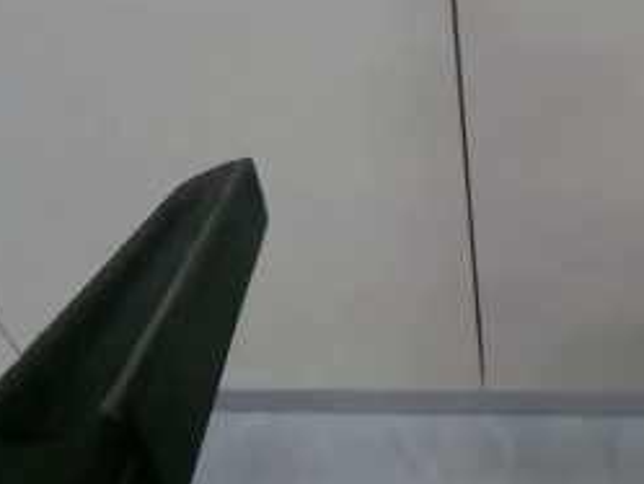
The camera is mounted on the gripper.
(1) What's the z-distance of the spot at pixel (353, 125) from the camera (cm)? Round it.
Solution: 53 cm
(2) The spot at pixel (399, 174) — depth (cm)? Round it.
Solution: 55 cm
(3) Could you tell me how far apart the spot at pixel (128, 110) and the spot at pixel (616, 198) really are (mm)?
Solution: 314 mm
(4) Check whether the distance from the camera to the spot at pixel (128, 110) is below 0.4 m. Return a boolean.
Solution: False
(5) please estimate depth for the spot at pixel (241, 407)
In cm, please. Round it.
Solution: 90 cm
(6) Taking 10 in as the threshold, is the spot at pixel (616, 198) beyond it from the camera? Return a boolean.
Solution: True
